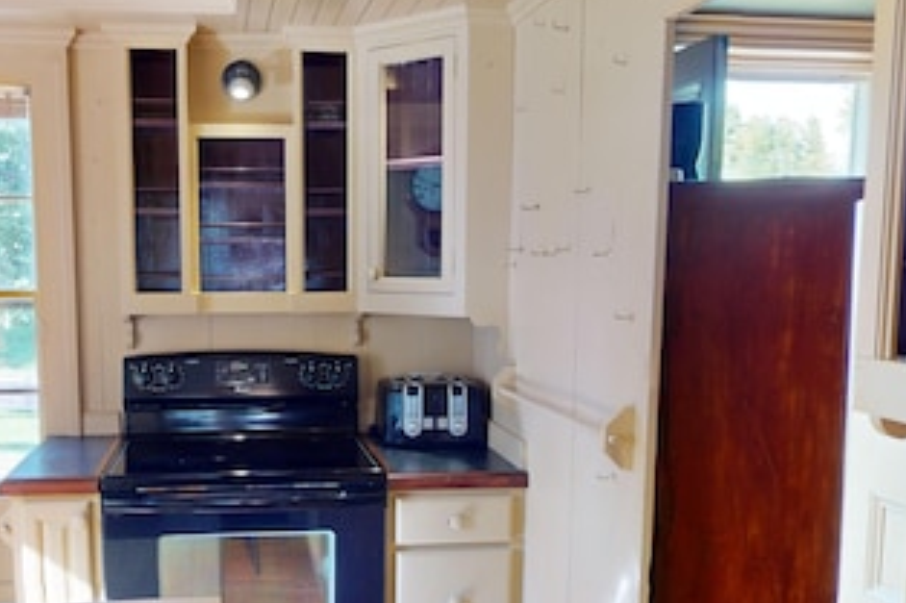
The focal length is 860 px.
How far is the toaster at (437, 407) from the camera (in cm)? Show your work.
Opposite edges: (377, 412), (490, 412)
Physical size ~ 38.1 cm
Size in pixels = 490 - 377 = 113 px
Depth = focal length * physical size / size in pixels = 860 * 38.1 / 113 = 290.0 cm
